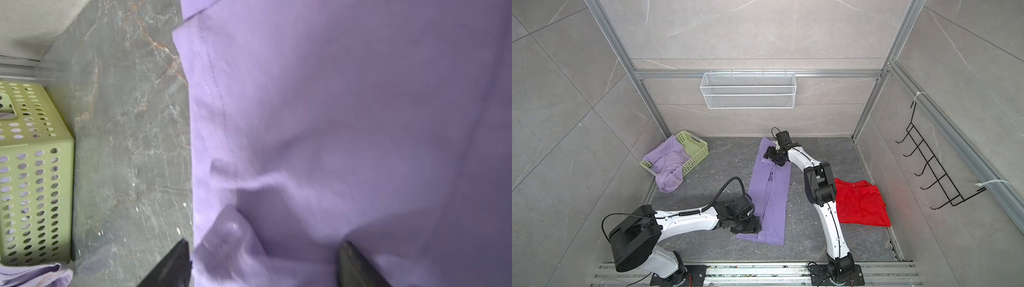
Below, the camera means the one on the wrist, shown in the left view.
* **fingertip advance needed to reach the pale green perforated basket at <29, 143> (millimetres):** 179
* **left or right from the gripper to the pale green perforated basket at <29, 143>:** left
